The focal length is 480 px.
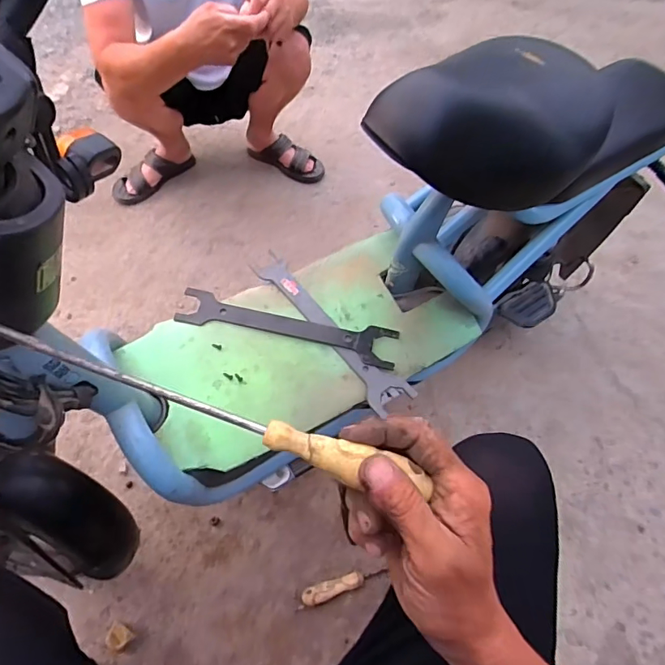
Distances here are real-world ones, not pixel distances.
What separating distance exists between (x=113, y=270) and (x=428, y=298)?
86.8 cm

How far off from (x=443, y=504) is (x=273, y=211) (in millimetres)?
1229

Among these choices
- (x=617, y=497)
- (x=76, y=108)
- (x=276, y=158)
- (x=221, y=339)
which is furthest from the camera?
(x=76, y=108)

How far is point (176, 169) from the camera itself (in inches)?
56.73

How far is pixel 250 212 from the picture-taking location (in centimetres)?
139.2

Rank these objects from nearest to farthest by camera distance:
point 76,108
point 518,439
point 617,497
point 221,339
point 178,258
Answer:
point 518,439, point 221,339, point 617,497, point 178,258, point 76,108

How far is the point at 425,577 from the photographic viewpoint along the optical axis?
0.835 ft

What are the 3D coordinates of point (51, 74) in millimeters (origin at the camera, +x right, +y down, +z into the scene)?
(-1016, -934, 1747)

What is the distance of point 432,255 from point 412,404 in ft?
1.460

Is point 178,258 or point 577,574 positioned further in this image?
point 178,258

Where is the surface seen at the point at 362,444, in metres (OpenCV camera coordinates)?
(0.018, 0.067, 0.287)

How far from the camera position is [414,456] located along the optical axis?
0.944ft

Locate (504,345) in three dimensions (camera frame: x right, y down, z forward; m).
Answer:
(0.394, 0.031, 1.101)

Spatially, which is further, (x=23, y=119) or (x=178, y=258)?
(x=178, y=258)

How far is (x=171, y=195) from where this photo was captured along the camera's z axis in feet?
4.647

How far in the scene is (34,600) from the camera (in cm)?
47.9

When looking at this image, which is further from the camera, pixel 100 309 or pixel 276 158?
pixel 276 158

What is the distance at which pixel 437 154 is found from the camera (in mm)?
476

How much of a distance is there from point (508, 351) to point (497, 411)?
0.162m

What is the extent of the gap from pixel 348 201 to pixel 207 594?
3.462 ft

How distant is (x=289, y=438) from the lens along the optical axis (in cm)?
28.1

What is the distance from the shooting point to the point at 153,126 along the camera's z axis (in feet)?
3.740

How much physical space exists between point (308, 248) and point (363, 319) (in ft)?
2.003
